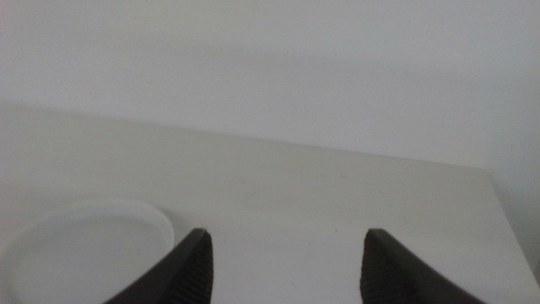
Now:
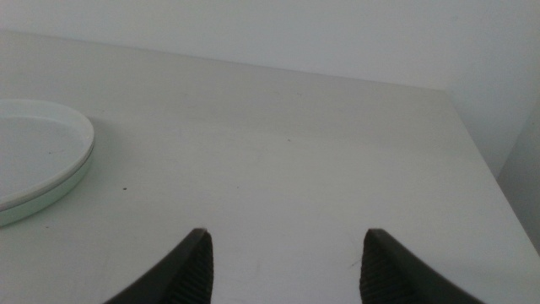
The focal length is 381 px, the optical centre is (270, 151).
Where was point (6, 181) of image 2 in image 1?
[104, 286]
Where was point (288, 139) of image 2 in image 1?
[336, 233]
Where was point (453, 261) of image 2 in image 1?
out of view
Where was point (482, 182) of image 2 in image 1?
[522, 280]
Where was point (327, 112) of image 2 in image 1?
[371, 200]
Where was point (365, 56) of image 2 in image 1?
[406, 139]
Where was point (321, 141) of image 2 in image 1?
hidden
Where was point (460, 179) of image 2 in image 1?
[501, 276]
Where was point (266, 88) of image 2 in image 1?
[313, 174]
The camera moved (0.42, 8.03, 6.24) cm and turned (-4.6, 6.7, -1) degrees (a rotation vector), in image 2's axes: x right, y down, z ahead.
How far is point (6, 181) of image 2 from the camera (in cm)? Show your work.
In image 1: (104, 286)
Lens distortion: small
Without the rotation = (104, 286) rotated by (4.6, -6.7, 1) degrees = (51, 256)
Disparity in y = 256 - 181 = 75 px
Pixels from centre = 256 - 151 = 105 px
Depth = (focal length * move down - pixels from centre * move ahead) / disparity = (381 * 8.03 - 105 * 6.24) / 75 = (3059.43 - 655.2) / 75 = 2404.23 / 75 = 32.1 cm
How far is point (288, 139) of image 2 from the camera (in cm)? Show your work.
In image 1: (336, 233)
Lens distortion: small
Without the rotation = (336, 233) rotated by (4.6, -6.7, 1) degrees = (289, 201)
Disparity in y = 201 - 139 = 62 px
Pixels from centre = 201 - 151 = 50 px
Depth = (focal length * move down - pixels from centre * move ahead) / disparity = (381 * 8.03 - 50 * 6.24) / 62 = (3059.43 - 312) / 62 = 2747.43 / 62 = 44.3 cm
